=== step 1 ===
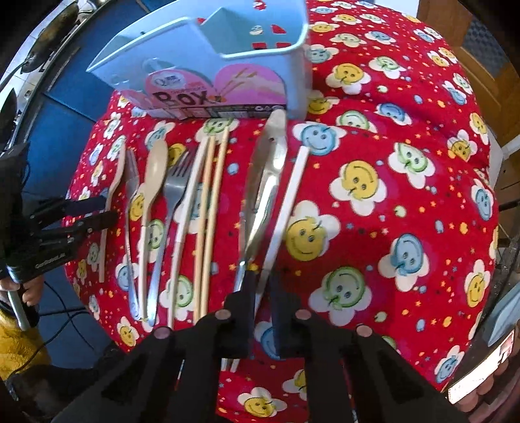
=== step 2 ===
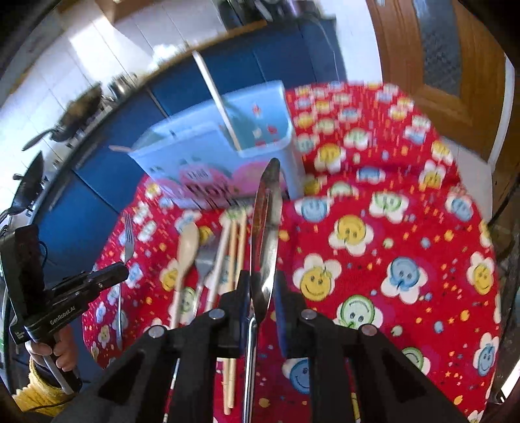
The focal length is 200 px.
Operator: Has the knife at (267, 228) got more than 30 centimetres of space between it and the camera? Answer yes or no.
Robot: No
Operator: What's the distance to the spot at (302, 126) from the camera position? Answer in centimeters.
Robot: 27.5 centimetres
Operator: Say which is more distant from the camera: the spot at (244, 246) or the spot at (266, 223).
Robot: The spot at (244, 246)
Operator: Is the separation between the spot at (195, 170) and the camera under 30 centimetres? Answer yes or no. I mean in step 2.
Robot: Yes
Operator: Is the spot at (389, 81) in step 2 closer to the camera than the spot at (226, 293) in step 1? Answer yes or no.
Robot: No
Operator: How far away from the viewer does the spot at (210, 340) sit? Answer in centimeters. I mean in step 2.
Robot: 6.4 centimetres
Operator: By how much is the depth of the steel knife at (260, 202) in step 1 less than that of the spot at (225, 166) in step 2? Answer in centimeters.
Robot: 4.5 centimetres
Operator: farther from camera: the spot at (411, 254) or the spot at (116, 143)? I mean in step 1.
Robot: The spot at (116, 143)
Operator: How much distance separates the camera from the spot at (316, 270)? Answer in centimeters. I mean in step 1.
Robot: 12.2 centimetres
